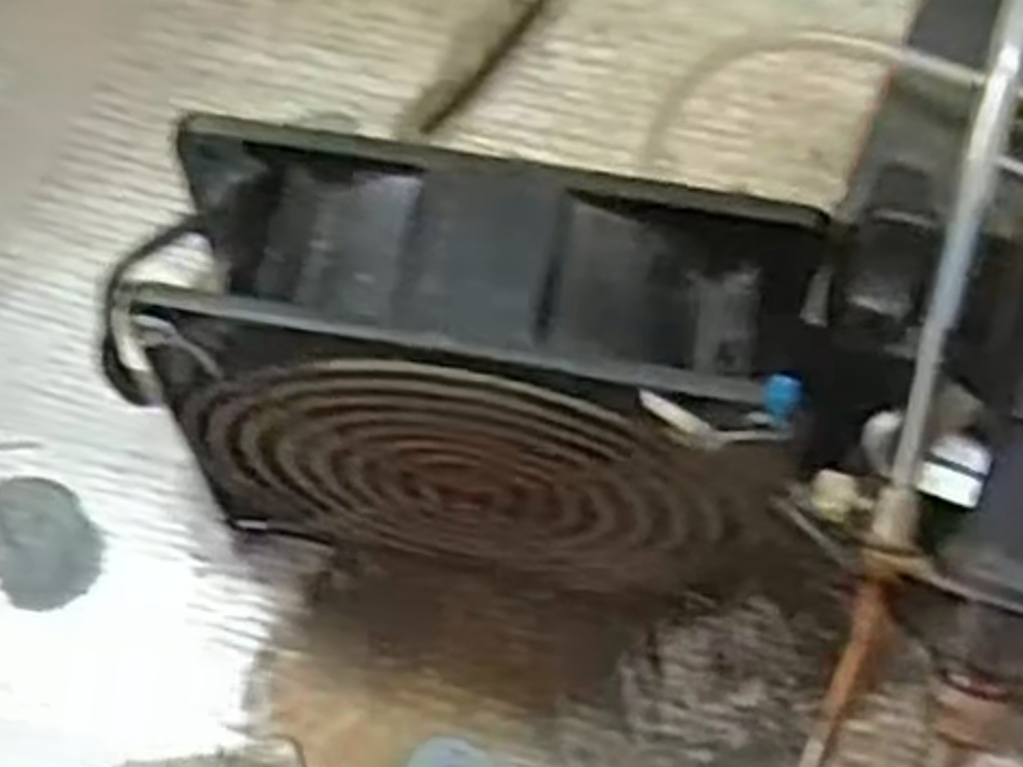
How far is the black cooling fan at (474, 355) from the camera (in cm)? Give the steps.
Opposite edges: (133, 338), (798, 443)
Actual size ≈ 14.0 cm
Apparent size = √((798 − 133)² + (443 − 338)²) = 673 px
Focal length ≈ 1500 px
Depth = focal length × actual size ÷ apparent size = 1500 × 14.0 ÷ 673 = 31.2 cm
